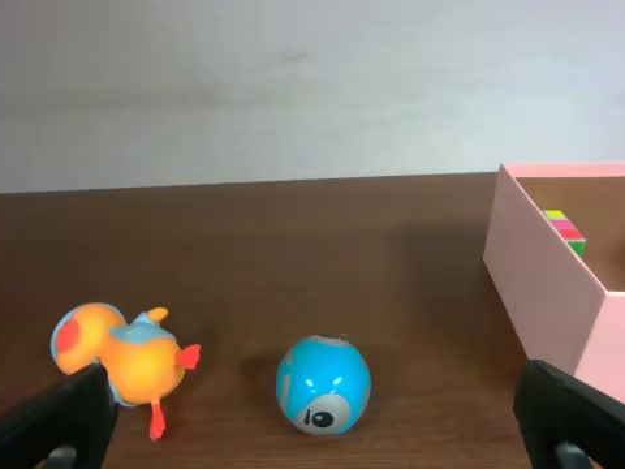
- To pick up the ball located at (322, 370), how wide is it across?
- Approximately 5.6 centimetres.
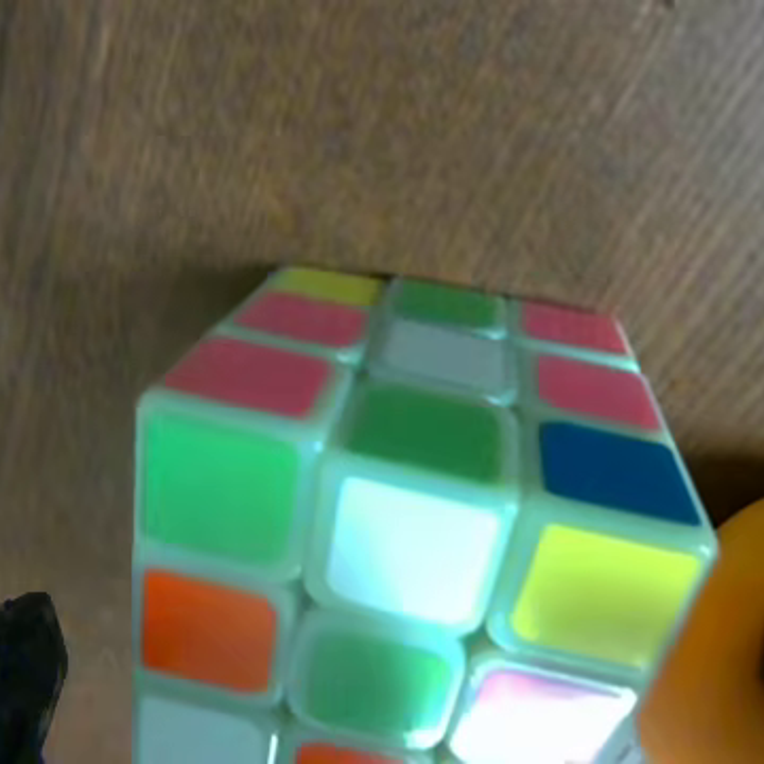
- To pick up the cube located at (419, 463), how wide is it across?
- Approximately 1.7 centimetres.
